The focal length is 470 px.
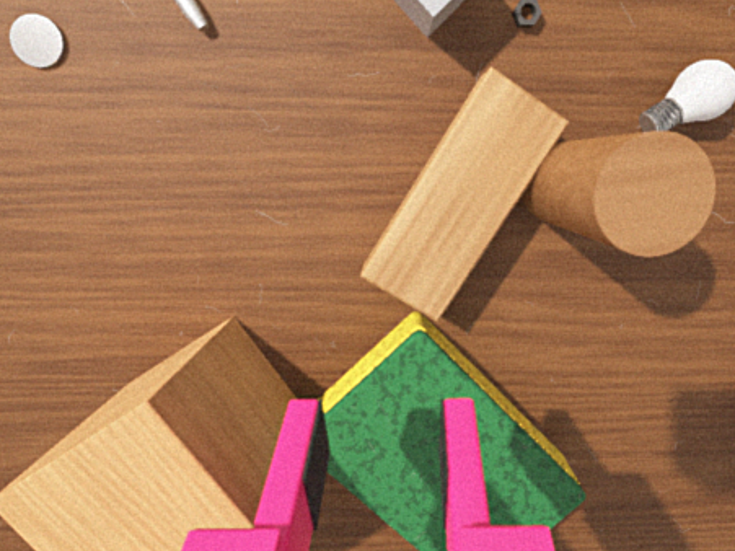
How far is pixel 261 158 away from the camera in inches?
7.81

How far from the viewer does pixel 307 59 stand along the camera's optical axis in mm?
188

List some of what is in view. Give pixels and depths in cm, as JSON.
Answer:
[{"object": "nut", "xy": [532, 7], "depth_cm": 17.6}, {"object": "cylinder", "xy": [626, 189], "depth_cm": 12.0}, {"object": "sponge", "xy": [404, 440], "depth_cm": 19.3}, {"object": "block", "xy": [463, 194], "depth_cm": 17.3}, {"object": "bulb", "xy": [695, 96], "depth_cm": 16.4}]

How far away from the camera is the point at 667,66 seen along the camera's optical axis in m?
0.180

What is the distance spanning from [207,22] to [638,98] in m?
0.177

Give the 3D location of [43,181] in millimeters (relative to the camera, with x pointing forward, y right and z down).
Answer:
(205, -130, -39)

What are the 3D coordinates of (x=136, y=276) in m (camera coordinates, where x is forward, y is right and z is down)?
(0.213, -0.097, 0.000)

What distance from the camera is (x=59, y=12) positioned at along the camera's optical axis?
0.190 m

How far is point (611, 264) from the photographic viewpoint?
0.659ft

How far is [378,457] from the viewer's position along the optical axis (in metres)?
0.196

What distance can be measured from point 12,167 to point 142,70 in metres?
0.066

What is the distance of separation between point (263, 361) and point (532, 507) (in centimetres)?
13.2

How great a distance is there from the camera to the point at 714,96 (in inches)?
6.36

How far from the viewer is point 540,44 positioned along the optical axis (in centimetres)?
18.1
